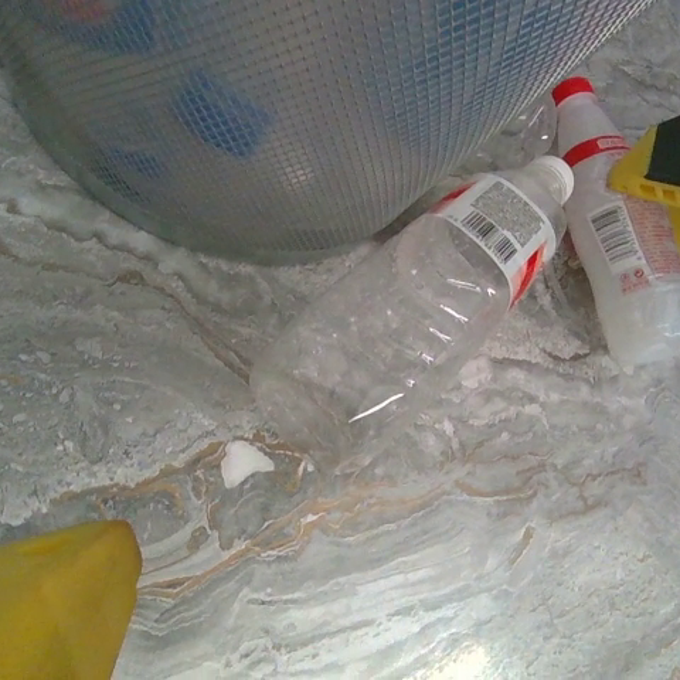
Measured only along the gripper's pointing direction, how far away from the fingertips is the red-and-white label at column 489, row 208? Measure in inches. 7.6
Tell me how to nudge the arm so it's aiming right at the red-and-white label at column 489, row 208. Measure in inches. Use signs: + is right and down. (+1.4, -0.6)
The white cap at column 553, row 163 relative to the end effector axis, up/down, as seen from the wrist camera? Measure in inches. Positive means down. -1.0
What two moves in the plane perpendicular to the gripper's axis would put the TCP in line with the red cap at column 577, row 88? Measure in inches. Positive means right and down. (+4.7, -2.5)
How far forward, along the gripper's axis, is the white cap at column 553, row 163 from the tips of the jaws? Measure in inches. 10.7
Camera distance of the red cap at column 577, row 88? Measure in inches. 15.8
